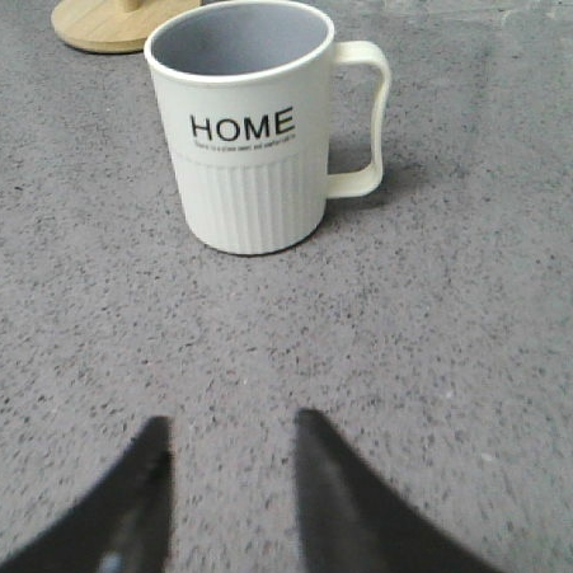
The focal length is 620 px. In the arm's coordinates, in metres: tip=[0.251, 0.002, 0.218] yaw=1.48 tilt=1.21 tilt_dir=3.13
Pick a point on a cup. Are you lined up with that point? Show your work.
Cup: pixel (233, 153)
Spot straight below the gripper: below the picture
Gap right in the picture: about -0.007 m
Gap up in the picture: about 0.162 m
Picture right, in the arm's axes = (cos(yaw), sin(yaw)) = (cos(1.48), sin(1.48)) = (0.091, 0.996)
Picture up, in the arm's axes = (-sin(yaw), cos(yaw)) = (-0.996, 0.091)
Move = gap right * picture right + gap up * picture up = -0.007 * (0.091, 0.996) + 0.162 * (-0.996, 0.091) = (-0.162, 0.008) m
Target = tip + move = (0.251, 0.002) + (-0.162, 0.008) = (0.089, 0.010) m
Length of the move = sqrt((-0.162)^2 + 0.008^2) = 0.162 m
Lined up (within 0.02 m)? 0.162 >= 0.02, so no
